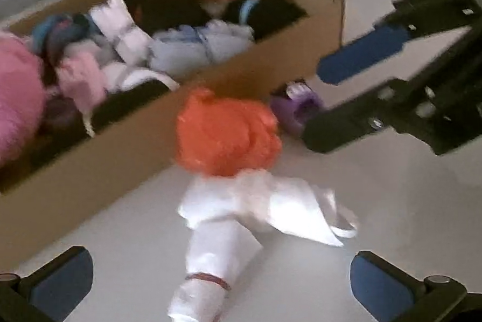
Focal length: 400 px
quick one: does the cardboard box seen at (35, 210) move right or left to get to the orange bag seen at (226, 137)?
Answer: Right.
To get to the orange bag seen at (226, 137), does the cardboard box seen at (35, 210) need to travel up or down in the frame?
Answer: Up.
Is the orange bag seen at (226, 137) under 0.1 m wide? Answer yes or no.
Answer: Yes.
